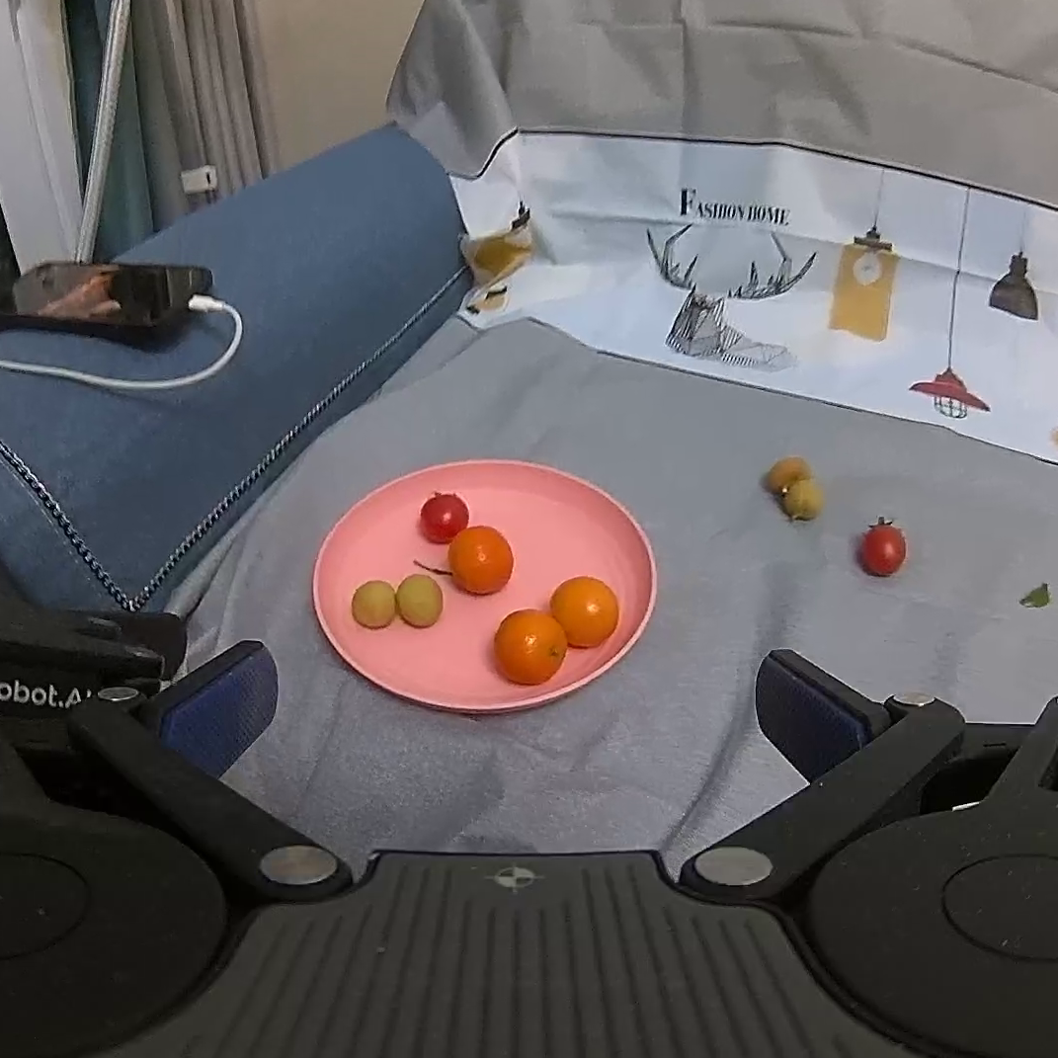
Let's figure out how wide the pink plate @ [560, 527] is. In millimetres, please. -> Just about 199 millimetres.
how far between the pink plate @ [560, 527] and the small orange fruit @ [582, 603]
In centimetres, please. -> It's about 8.9 centimetres.
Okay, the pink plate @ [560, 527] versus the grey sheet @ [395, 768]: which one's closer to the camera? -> The grey sheet, by the look of it.
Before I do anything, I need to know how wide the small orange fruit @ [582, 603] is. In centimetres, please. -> That'd be about 3.4 centimetres.
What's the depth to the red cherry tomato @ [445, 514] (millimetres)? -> Its depth is about 469 millimetres.
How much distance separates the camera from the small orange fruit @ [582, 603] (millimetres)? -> 398 millimetres, roughly.
